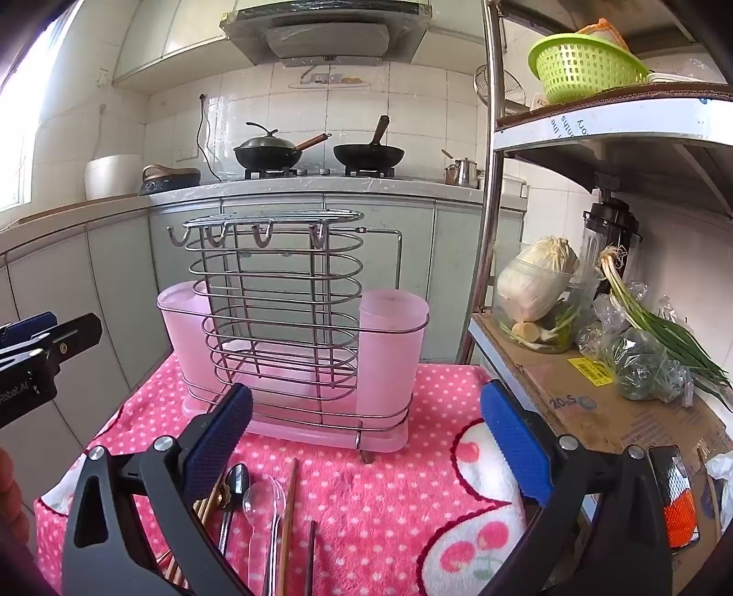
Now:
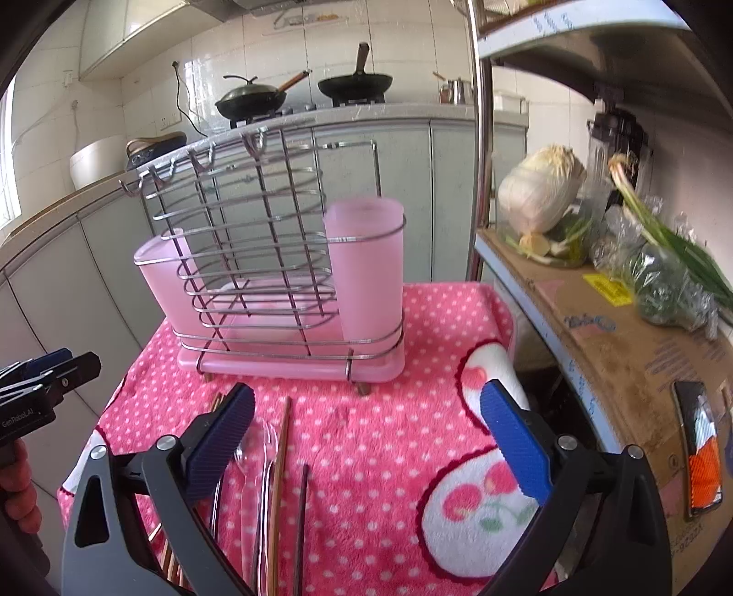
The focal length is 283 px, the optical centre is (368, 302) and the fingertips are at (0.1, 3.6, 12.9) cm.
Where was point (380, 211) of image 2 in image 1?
[404, 304]
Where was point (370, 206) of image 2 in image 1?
[395, 298]
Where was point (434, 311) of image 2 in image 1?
[432, 390]
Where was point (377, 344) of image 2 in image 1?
[386, 420]
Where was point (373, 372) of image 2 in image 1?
[379, 443]
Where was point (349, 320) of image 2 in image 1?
[364, 396]
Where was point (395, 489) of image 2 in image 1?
[397, 545]
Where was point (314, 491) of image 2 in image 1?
[320, 545]
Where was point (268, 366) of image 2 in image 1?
[277, 428]
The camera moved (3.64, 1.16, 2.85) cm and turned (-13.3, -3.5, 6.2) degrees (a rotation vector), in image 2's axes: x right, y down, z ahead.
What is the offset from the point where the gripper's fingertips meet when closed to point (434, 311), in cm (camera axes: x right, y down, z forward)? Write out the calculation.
In image 1: (432, 390)
Lens distortion: too large to triangulate
Estimated depth ≈ 35.6 cm
Right of the camera ≈ 8.5 cm
Down from the camera ≈ 1.1 cm
From the fingertips = (right, down, depth) - fingertips = (8.5, 1.1, 35.6) - (0.1, 3.6, 12.9) = (8.4, -2.5, 22.7) cm
Would the fingertips close on that exact spot? no
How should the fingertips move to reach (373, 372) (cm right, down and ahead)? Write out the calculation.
In image 1: (379, 443)
Lens distortion: too large to triangulate
Estimated depth ≈ 25.5 cm
Right of the camera = (x - centre x) * depth / focal length = (373 - 368) * 25.5 / 283 = 0.5 cm
Down from the camera = (y - centre y) * depth / focal length = (372 - 302) * 25.5 / 283 = 6.3 cm
From the fingertips = (right, down, depth) - fingertips = (0.5, 6.3, 25.5) - (0.1, 3.6, 12.9) = (0.4, 2.7, 12.6) cm
Would the fingertips close on that exact spot? no
